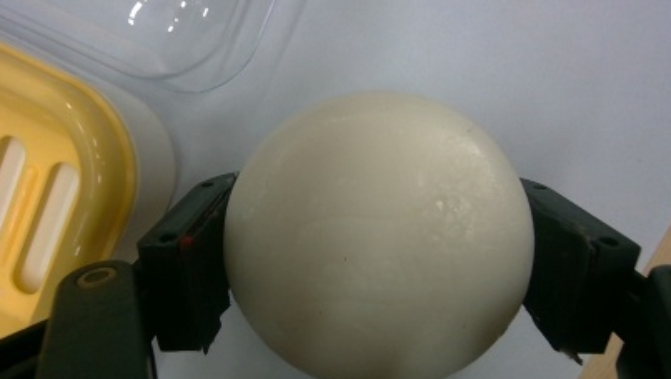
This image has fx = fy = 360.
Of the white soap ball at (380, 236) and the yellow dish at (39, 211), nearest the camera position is the white soap ball.
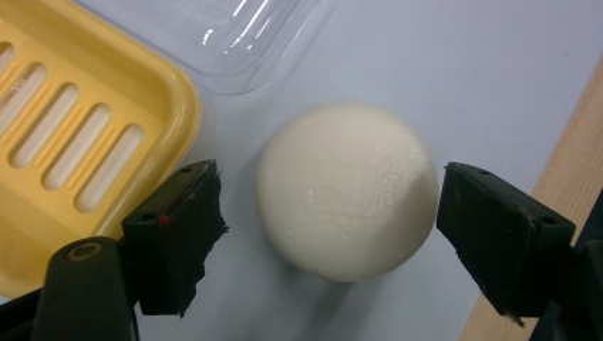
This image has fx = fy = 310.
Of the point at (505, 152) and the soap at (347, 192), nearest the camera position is the soap at (347, 192).
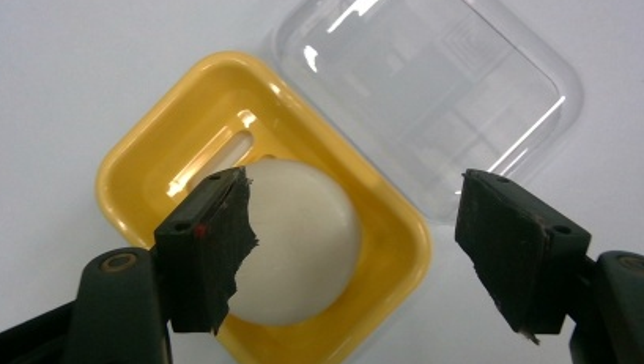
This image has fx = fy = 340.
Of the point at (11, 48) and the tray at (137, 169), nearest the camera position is the tray at (137, 169).
